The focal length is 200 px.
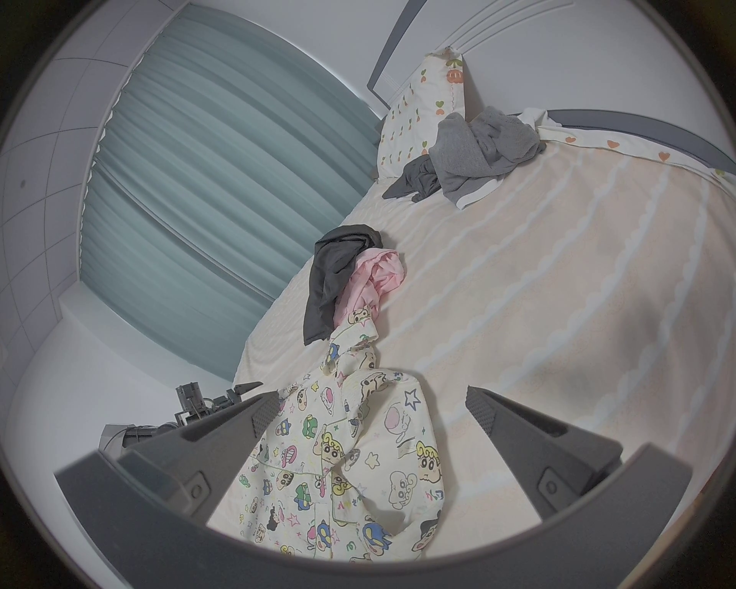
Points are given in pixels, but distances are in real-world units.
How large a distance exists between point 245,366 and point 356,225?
3.657 ft

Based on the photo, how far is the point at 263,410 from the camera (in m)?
0.08

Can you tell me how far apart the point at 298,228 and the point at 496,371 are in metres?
1.55

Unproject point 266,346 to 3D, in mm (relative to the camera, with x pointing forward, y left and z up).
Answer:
(905, 500, -258)

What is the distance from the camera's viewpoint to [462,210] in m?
0.37

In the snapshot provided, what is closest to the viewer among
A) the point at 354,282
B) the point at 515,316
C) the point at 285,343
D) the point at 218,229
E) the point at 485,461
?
the point at 485,461

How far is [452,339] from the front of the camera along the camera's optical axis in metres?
0.24

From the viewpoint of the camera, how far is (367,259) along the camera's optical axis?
1.339ft

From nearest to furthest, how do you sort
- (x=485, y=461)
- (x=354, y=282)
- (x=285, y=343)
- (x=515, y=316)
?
(x=485, y=461), (x=515, y=316), (x=354, y=282), (x=285, y=343)

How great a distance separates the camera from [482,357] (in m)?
0.20

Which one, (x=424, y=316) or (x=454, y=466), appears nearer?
(x=454, y=466)

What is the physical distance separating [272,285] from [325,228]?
68.7cm

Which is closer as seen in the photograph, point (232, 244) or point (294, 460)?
point (294, 460)

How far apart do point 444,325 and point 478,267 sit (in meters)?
0.10

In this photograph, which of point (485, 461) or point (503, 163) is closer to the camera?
point (485, 461)

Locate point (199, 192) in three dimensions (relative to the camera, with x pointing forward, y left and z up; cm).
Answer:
(112.0, 127.9, 77.8)

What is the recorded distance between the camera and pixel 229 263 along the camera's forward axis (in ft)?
4.81

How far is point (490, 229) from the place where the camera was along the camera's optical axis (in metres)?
0.28

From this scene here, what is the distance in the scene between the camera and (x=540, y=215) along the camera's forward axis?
0.726 ft

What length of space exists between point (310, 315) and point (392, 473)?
12.59 inches

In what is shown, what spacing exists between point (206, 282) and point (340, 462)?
6.351 ft

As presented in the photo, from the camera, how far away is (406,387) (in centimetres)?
23.4

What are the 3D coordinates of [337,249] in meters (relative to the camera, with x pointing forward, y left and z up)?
(0.447, 0.070, 0.103)
